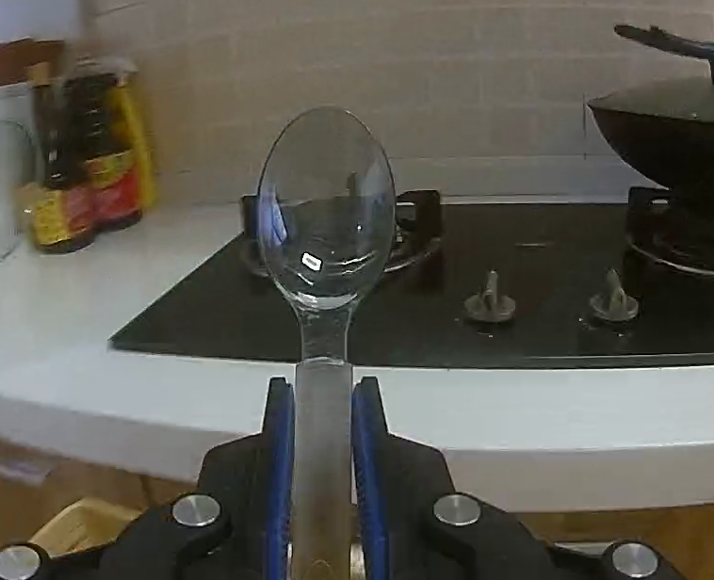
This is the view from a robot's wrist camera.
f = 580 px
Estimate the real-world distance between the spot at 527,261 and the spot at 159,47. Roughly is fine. About 70 cm
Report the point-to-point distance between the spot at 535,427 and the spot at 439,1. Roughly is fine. About 66 cm
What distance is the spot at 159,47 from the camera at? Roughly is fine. About 87 cm
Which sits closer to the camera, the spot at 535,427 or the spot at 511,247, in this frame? The spot at 535,427
